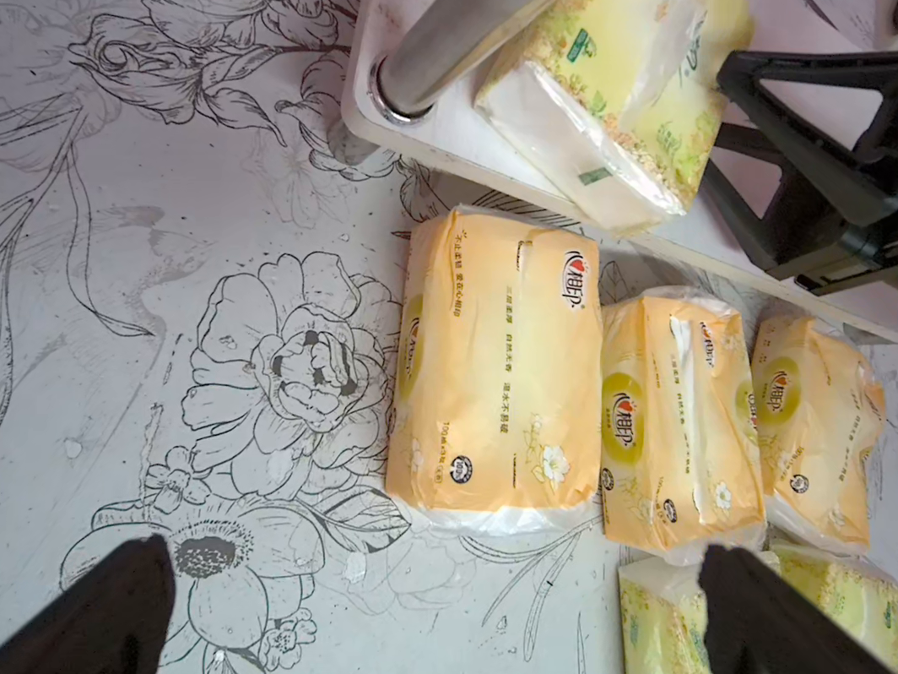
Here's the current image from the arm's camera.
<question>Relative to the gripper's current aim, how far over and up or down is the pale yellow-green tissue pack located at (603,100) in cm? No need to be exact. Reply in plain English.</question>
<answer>That's 6 centimetres right and 4 centimetres up.</answer>
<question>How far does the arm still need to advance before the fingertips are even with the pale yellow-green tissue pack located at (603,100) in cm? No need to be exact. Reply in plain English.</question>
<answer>About 16 centimetres along the axis.</answer>
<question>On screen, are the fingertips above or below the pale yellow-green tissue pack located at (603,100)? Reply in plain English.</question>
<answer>The fingertips appear below the pale yellow-green tissue pack located at (603,100) in the photo.</answer>
